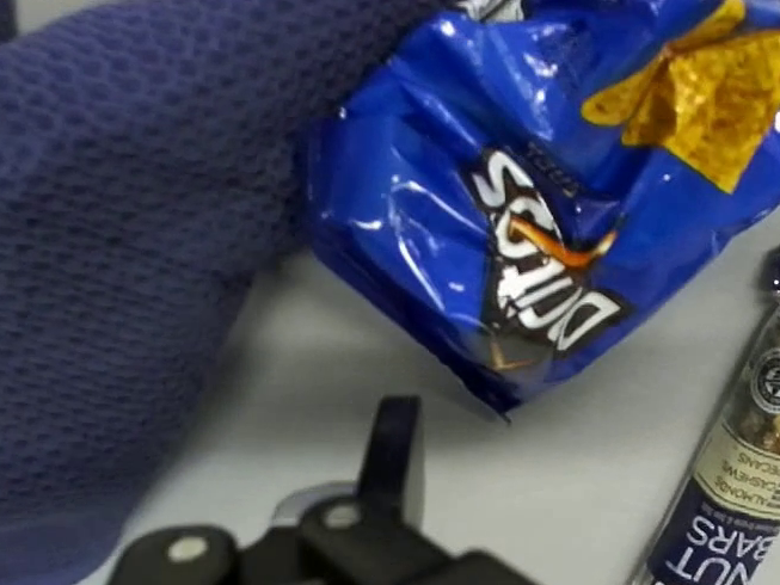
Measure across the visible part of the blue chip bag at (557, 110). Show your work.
Physical size ≈ 8.8 cm
Opposite edges: (466, 3), (696, 271)
Size in pixels = √((696 − 466)² + (271 − 3)²) = 353 px
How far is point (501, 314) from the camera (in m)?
0.207
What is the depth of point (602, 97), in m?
0.180
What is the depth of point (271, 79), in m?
0.192
